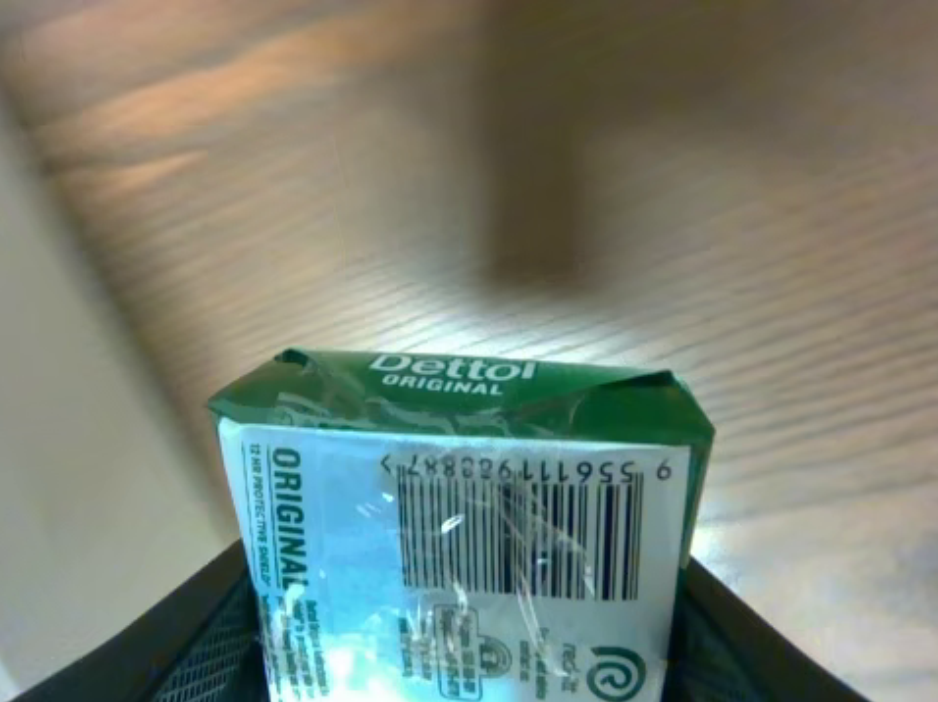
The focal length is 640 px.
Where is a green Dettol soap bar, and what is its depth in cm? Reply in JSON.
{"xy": [466, 489], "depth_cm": 6.7}
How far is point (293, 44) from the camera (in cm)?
17.5
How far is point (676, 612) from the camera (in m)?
0.072
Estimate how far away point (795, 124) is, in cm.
16.1
